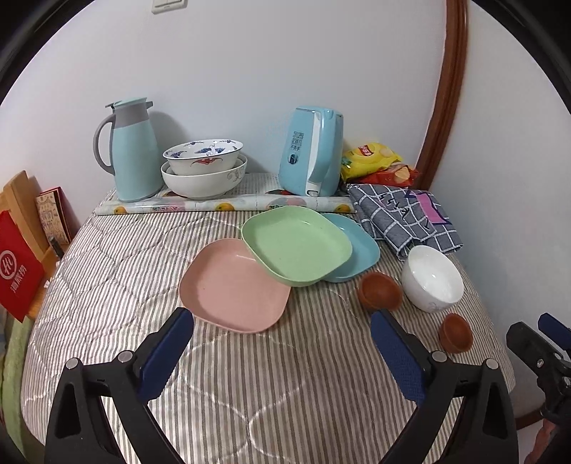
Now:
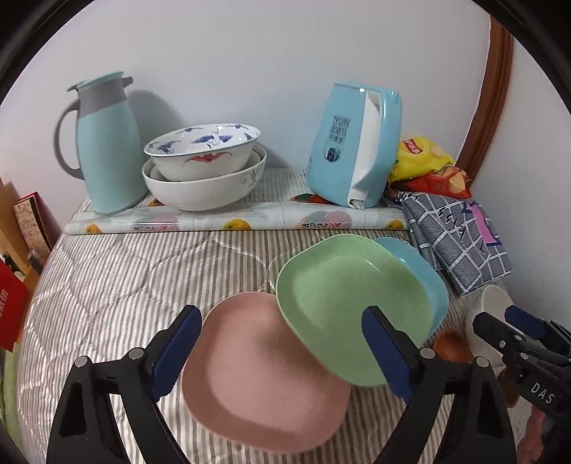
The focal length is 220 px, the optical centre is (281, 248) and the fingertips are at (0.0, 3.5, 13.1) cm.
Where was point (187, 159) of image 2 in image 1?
[193, 162]
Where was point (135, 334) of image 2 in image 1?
[150, 270]
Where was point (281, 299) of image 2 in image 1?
[247, 241]
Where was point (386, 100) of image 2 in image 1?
[324, 117]
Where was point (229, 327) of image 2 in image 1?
[214, 260]
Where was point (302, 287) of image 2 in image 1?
[261, 234]
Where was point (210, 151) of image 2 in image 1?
[208, 157]
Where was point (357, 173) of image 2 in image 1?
[310, 171]
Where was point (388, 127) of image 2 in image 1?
[325, 135]
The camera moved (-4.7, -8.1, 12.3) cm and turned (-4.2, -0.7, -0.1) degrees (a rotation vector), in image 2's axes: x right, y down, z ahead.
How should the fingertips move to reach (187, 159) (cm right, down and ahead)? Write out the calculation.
Same point in image 1: (193, 162)
Lens distortion: too large to triangulate
Estimated depth ≈ 23.0 cm
Right of the camera ≈ -11.3 cm
Down from the camera ≈ -10.6 cm
From the fingertips = (right, down, depth) - fingertips = (-11.3, -10.6, 23.0) - (0.0, 3.5, 13.1) = (-11.3, -14.1, 9.9) cm
Would the fingertips close on that exact spot? no
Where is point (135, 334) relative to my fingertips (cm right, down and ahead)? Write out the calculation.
Same point in image 1: (150, 270)
Lens distortion: too large to triangulate
Estimated depth ≈ 18.7 cm
Right of the camera ≈ -16.1 cm
Down from the camera ≈ 9.5 cm
From the fingertips = (right, down, depth) - fingertips = (-16.1, 9.5, 18.7) - (0.0, 3.5, 13.1) = (-16.1, 6.0, 5.6) cm
Would the fingertips close on that exact spot? no
